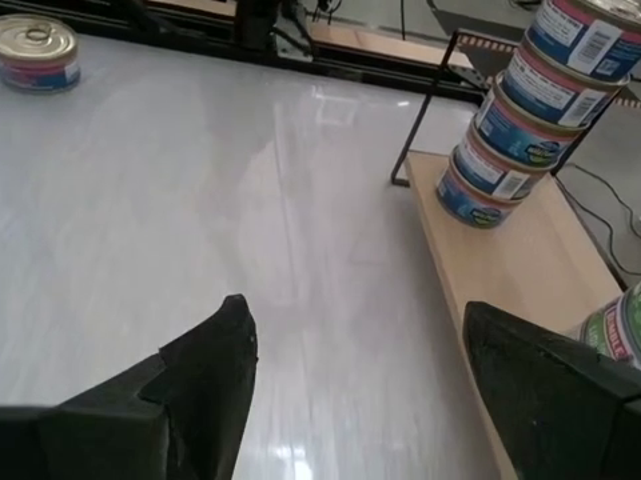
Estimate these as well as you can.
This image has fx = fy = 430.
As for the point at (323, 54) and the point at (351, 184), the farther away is the point at (323, 54).
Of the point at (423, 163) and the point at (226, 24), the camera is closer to the point at (423, 163).
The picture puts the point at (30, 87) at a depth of 0.462 m.
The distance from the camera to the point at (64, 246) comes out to 0.360 m.
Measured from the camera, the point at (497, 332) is 0.088 m away.
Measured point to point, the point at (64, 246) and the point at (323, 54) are 0.476 m apart.
